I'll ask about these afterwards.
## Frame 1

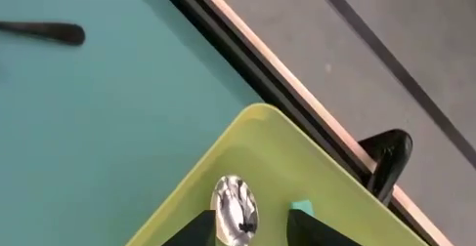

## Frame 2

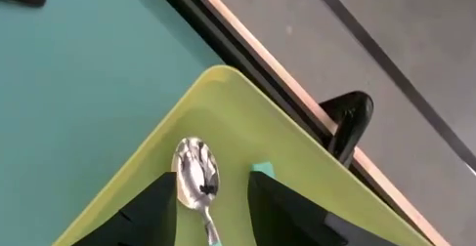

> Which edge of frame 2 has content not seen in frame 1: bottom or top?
bottom
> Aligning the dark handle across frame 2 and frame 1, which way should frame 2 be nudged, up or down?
down
